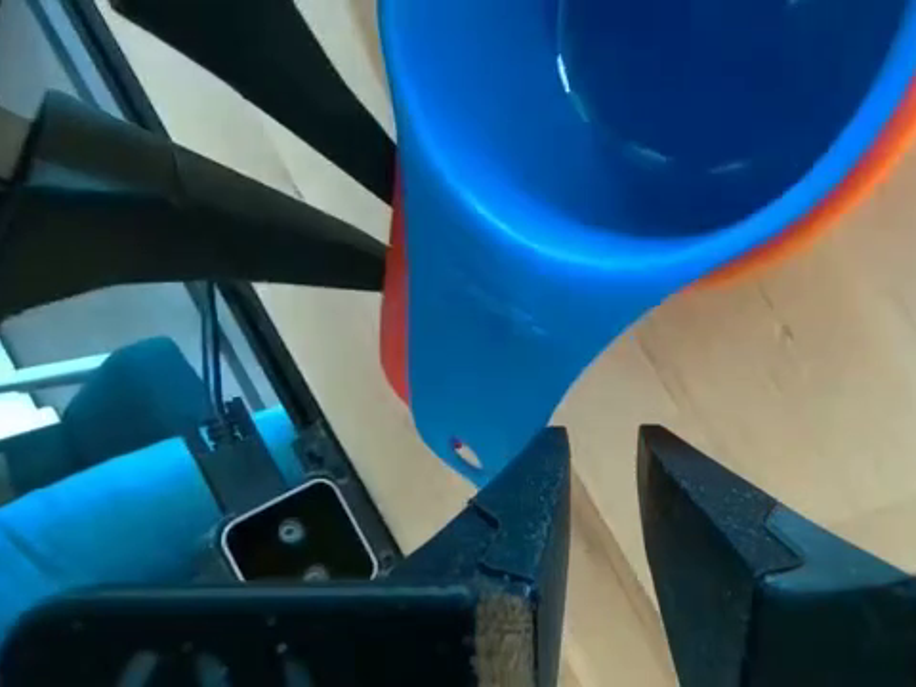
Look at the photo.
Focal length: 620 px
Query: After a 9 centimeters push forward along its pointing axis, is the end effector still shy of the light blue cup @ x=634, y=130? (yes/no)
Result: no
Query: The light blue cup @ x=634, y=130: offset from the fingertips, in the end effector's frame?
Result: right 0.6 centimeters, up 5.2 centimeters, forward 3.6 centimeters
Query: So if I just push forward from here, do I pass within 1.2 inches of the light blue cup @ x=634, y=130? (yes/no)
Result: no
